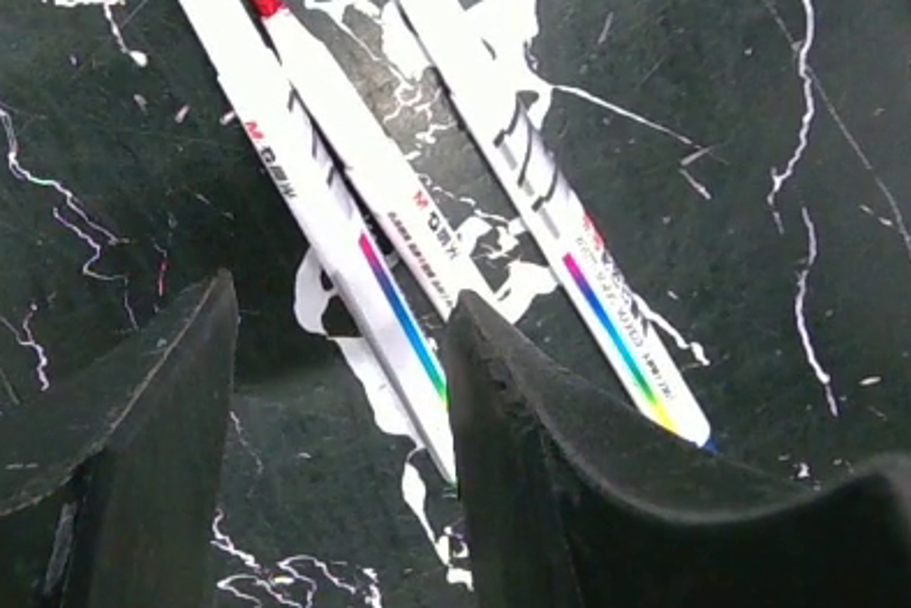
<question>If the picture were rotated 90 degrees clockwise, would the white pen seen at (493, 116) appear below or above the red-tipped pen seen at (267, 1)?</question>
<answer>below</answer>
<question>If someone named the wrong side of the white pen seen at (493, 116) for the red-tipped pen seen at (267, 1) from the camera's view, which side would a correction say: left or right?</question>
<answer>left</answer>
